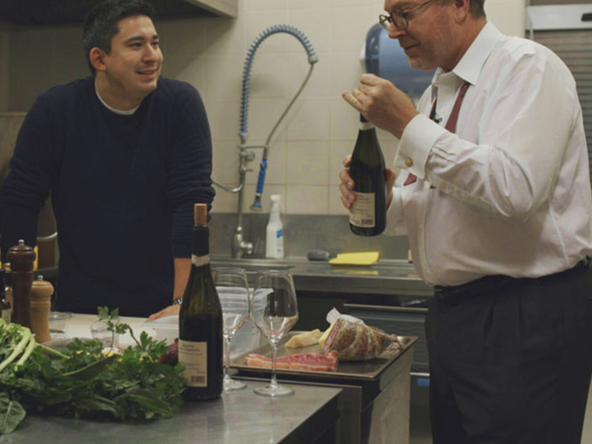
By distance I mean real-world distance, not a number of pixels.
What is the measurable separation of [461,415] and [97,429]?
90 centimetres

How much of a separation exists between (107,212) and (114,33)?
22.1 inches

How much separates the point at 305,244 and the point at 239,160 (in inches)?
20.0

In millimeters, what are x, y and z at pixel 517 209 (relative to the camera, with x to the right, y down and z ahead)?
(421, -24, 1560)

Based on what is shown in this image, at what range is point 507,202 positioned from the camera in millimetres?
1551

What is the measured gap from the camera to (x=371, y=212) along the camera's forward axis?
76.0 inches

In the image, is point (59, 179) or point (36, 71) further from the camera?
point (36, 71)

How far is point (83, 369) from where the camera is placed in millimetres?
1166

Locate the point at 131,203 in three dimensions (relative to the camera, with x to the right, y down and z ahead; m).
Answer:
(-0.49, -0.06, 2.44)

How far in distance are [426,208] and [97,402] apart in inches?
35.8

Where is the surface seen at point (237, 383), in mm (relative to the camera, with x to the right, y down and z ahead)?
(-98, 272, 1385)

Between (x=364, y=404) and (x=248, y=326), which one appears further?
(x=248, y=326)

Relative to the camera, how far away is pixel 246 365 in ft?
4.89

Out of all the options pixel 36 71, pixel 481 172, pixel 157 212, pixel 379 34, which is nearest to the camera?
pixel 481 172

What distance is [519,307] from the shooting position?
1.65 meters

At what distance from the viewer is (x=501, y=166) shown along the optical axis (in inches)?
61.2

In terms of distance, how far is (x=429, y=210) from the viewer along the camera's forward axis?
179cm

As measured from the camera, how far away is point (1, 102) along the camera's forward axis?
423cm

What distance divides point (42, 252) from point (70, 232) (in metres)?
1.19

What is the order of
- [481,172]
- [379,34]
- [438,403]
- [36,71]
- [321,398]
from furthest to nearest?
[36,71] > [379,34] > [438,403] > [481,172] > [321,398]

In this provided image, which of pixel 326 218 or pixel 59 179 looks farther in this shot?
pixel 326 218

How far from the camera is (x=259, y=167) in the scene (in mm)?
3840

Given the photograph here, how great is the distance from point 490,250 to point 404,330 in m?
1.33
